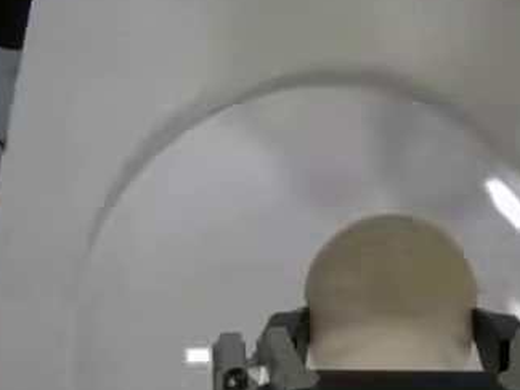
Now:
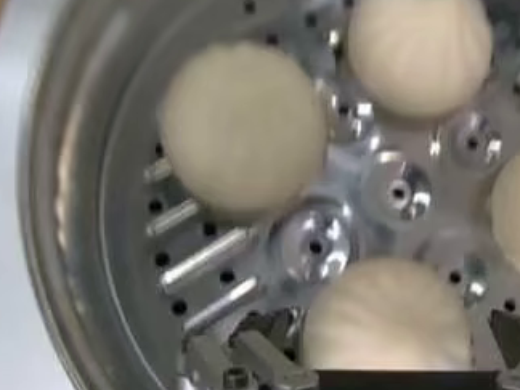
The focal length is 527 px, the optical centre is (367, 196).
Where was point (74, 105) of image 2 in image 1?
out of view
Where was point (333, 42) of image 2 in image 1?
out of view
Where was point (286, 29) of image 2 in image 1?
out of view
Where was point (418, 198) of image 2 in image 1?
out of view
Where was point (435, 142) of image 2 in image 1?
out of view
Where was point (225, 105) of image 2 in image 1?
out of view
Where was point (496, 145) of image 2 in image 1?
out of view
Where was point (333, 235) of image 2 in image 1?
out of view
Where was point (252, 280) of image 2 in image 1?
out of view
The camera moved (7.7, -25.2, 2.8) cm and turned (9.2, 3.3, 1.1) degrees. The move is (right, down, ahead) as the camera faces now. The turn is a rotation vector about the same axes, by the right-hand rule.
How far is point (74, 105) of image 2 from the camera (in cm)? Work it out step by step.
Same point in image 1: out of view, so can't triangulate
Depth by eye ≈ 19.4 cm
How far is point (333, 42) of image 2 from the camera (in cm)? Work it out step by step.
Same point in image 1: out of view, so can't triangulate
Depth by eye ≈ 28.1 cm
